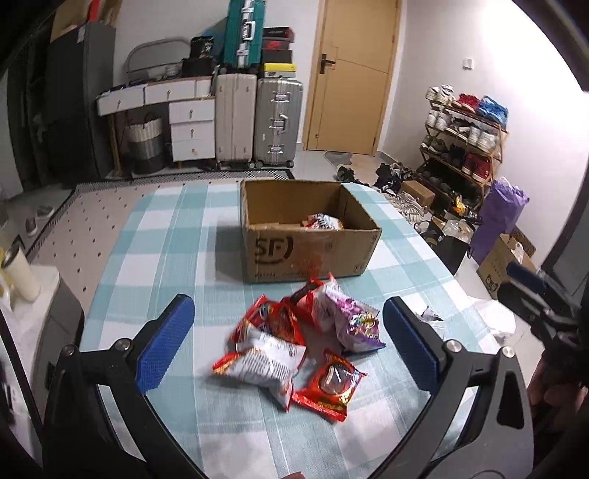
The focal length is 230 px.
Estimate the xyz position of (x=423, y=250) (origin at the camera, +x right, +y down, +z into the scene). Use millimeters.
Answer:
(312, 44, 461)

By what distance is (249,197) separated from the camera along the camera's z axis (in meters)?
0.417

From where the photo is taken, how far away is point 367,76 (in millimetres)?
1897

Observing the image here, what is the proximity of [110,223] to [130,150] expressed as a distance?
74.2 centimetres

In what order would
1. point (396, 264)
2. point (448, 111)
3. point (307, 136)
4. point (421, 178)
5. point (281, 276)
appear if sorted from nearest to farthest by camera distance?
point (281, 276) < point (396, 264) < point (448, 111) < point (421, 178) < point (307, 136)

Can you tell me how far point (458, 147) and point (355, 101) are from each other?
122.4 centimetres

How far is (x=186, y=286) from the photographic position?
1.054 feet

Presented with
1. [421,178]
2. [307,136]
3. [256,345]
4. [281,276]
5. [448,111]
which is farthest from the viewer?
[307,136]

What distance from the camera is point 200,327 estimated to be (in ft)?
0.890

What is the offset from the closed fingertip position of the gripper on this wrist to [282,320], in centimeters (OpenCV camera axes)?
(-0.8, 6.5, 11.1)

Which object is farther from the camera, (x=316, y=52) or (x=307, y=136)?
(x=307, y=136)

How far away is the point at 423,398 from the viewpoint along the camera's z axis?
20.7cm

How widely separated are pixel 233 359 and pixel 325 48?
241.7cm

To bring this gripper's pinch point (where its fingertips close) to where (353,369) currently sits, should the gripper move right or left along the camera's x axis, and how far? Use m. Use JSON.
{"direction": "right", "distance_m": 0.077}

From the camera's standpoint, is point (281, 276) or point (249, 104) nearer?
point (281, 276)

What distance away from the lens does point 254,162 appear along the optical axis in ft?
5.827

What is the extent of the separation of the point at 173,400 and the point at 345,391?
0.654ft

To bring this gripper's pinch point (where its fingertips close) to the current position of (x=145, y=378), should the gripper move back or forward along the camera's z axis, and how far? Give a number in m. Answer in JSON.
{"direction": "back", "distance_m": 0.077}

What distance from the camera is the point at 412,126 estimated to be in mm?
1917

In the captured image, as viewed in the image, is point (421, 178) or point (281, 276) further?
point (421, 178)

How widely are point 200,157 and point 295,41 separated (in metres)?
1.411

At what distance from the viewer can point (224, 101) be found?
1400 mm

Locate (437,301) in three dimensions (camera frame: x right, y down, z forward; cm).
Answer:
(27.8, 13.1, 34.5)

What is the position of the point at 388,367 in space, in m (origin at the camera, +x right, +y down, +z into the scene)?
(0.138, 0.188, 0.249)

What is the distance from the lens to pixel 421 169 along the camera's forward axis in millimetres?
1638

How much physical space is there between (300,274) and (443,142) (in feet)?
5.768

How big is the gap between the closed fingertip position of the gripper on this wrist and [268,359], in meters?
0.120
